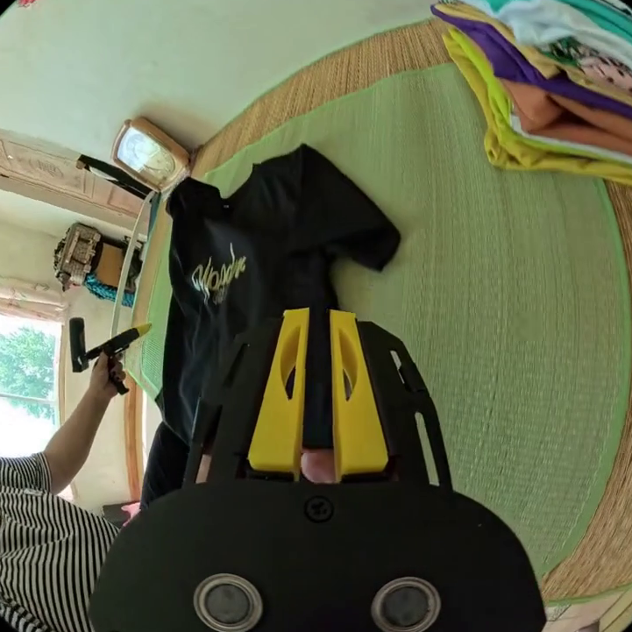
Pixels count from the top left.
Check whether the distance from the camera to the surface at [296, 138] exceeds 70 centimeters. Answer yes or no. no
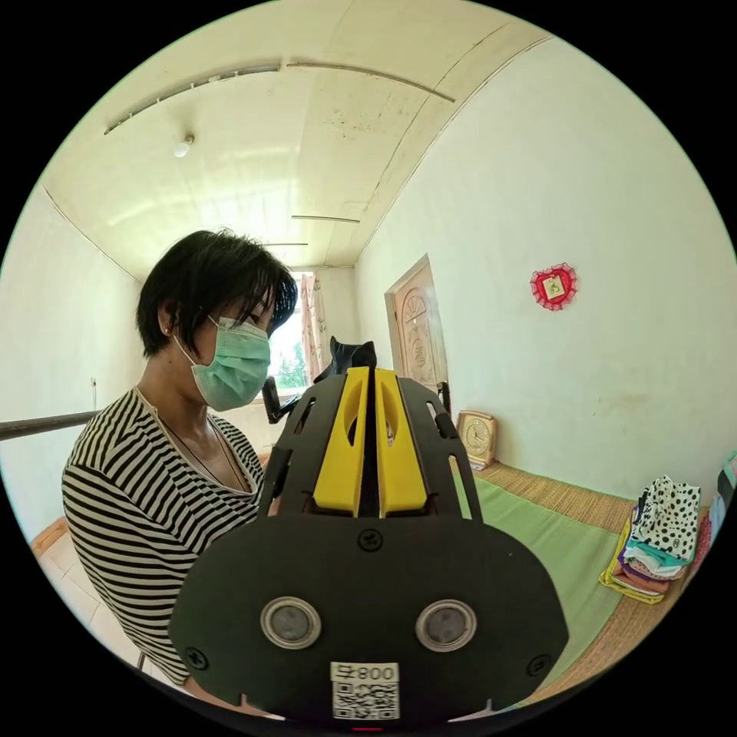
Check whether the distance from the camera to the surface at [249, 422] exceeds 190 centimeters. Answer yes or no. yes
